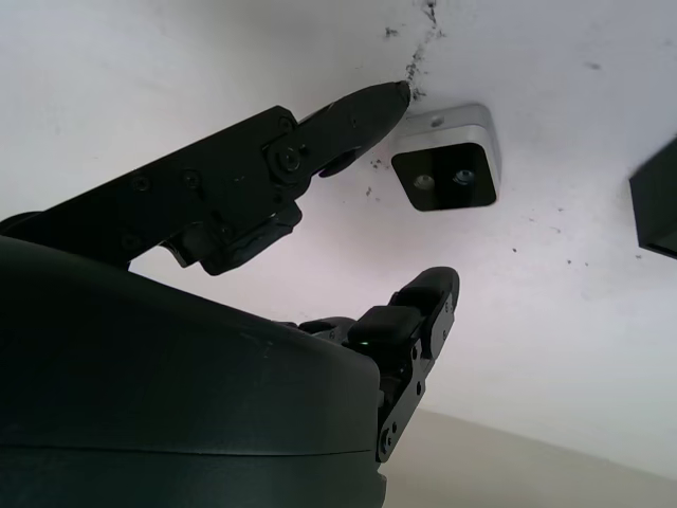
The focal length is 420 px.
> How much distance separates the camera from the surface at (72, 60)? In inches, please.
8 inches
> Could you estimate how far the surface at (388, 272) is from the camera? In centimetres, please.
31 centimetres
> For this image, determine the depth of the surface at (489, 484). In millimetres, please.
856 millimetres
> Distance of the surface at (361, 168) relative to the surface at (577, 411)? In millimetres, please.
433 millimetres
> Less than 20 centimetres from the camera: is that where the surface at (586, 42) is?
Yes
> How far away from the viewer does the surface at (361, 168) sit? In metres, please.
0.22 metres
